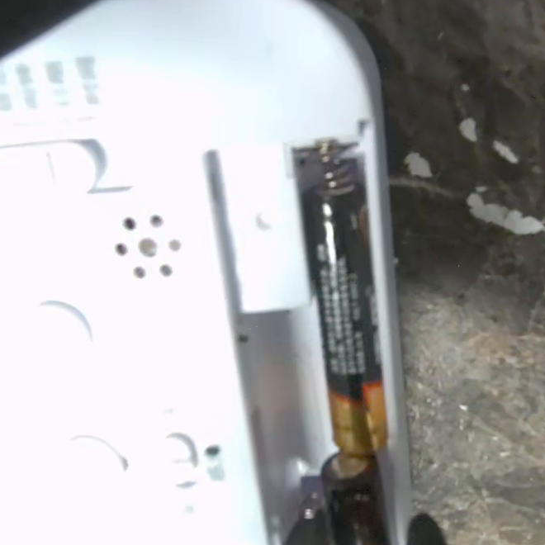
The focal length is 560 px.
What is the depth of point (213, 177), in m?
0.08
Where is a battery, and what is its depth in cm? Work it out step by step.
Position in the image: (349, 285)
Opposite edges: (326, 141), (365, 455)
Apparent size = sqrt((365 - 326)**2 + (455 - 141)**2) = 316 px
Physical size ~ 4.8 cm
Distance from the camera = focal length * physical size / apparent size = 560 * 4.8 / 316 = 8.5 cm
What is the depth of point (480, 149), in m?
0.12
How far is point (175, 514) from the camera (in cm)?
9.4
